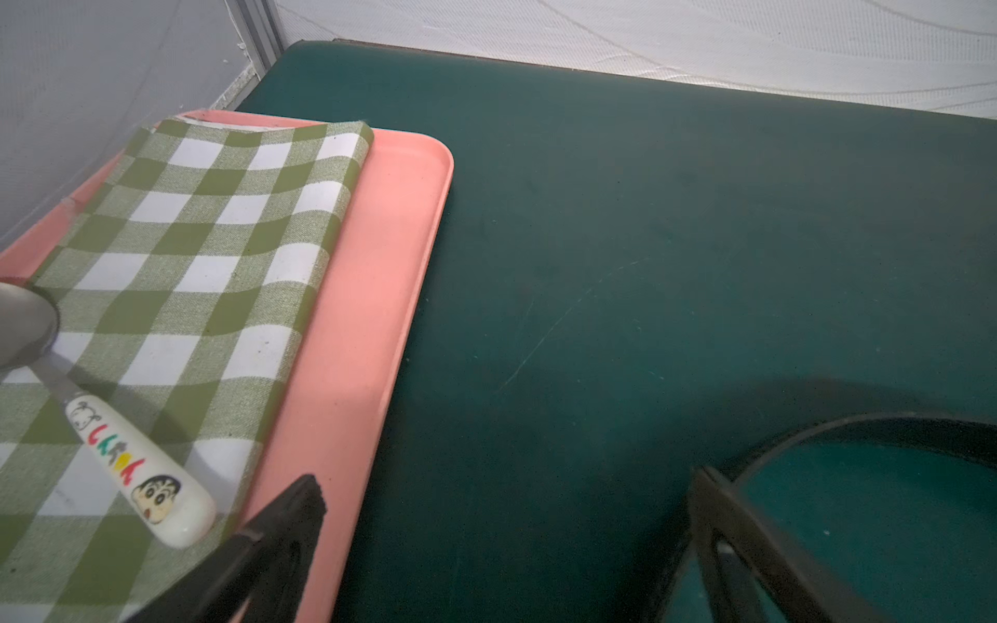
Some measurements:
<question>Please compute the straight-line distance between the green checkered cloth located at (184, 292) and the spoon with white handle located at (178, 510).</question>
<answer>From the green checkered cloth located at (184, 292) to the spoon with white handle located at (178, 510) it is 109 millimeters.</answer>
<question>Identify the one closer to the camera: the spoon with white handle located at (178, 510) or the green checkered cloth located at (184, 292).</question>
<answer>In the depth comparison of the spoon with white handle located at (178, 510) and the green checkered cloth located at (184, 292), the closer one is the spoon with white handle.</answer>
